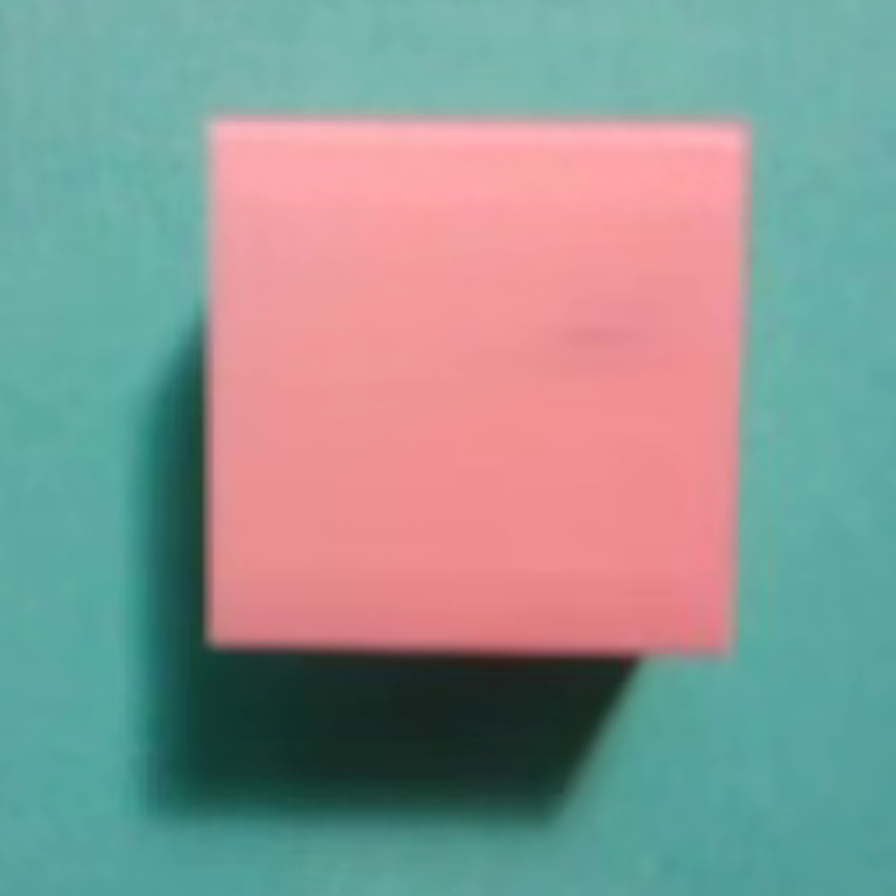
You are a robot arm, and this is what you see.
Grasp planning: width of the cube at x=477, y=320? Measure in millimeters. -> 29 mm
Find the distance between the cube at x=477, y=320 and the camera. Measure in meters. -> 0.095 m
